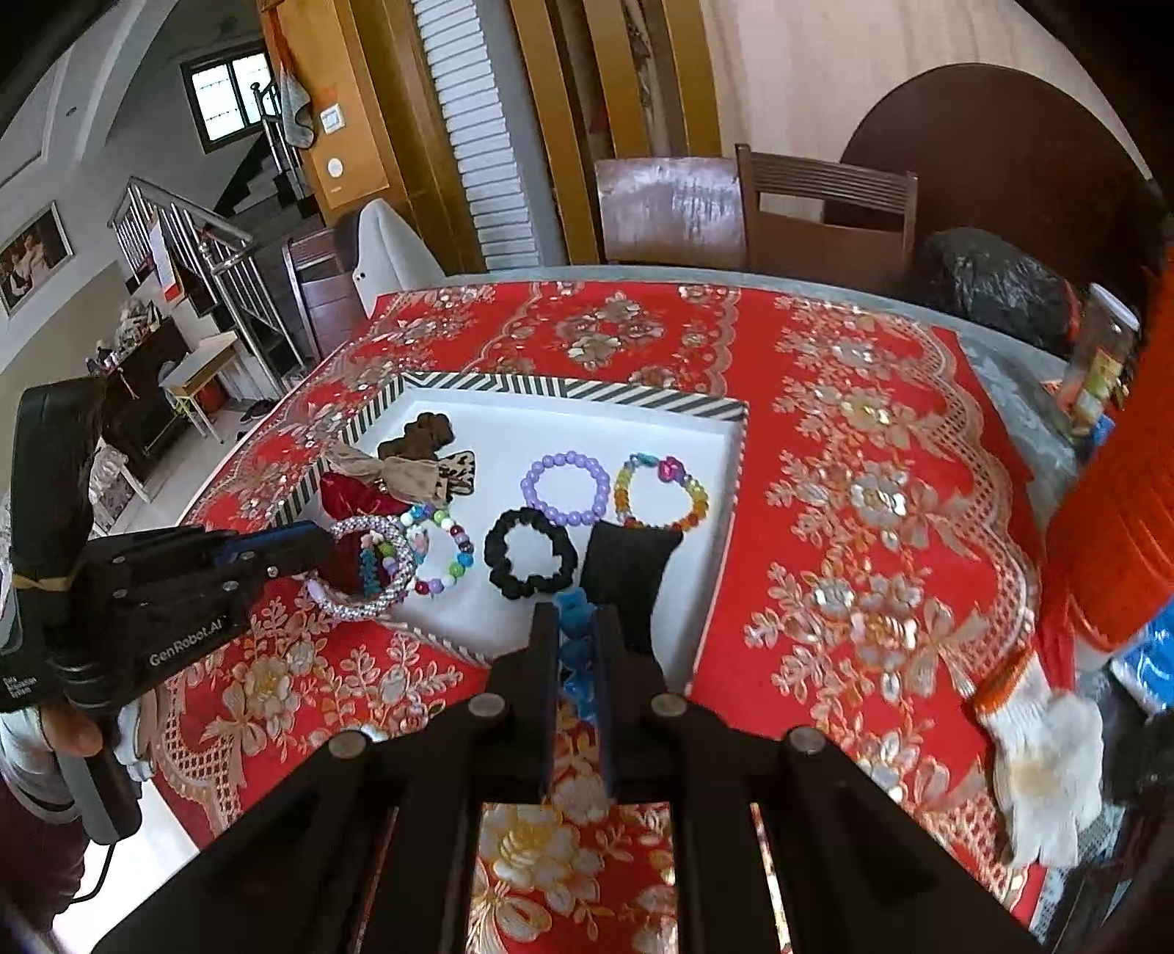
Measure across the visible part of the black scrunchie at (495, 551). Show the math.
True size: about 5.7 cm
Opposite edges: (485, 562), (572, 543)
Size in the image = sqrt((572 - 485)^2 + (562 - 543)^2) = 89 px
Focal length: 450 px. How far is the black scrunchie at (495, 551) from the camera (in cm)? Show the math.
Depth = focal length * true size / size in the image = 450 * 5.7 / 89 = 28.8 cm
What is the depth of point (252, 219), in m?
2.28
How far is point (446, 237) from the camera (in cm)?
111.2
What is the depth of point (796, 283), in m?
0.50
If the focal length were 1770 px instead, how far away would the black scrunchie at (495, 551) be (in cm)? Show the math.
Depth = focal length * true size / size in the image = 1770 * 5.7 / 89 = 113.4 cm
